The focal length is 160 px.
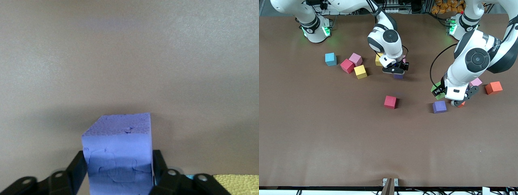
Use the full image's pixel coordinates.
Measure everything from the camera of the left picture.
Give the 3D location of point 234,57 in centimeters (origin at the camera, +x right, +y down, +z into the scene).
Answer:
(10.9, -4.3, 16.3)

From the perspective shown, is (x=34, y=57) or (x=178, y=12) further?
(x=34, y=57)

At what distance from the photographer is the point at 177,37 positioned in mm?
166

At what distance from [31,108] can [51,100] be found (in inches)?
1.26

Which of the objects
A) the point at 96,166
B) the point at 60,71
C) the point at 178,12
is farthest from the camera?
the point at 60,71

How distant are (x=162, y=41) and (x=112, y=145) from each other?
11.9 centimetres

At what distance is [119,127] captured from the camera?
149 mm

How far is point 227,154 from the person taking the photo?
7.11 inches

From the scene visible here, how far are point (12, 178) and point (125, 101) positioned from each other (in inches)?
8.04

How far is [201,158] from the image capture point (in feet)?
0.607

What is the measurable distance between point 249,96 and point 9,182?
336 millimetres

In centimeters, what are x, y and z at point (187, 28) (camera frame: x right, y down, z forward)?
(6.0, -7.3, 16.4)

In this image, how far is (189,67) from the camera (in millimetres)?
170

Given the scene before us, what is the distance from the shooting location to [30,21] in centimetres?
18.4

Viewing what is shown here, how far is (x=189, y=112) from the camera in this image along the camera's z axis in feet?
0.583

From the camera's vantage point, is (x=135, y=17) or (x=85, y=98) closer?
(x=135, y=17)

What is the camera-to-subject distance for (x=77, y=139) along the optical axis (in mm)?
202
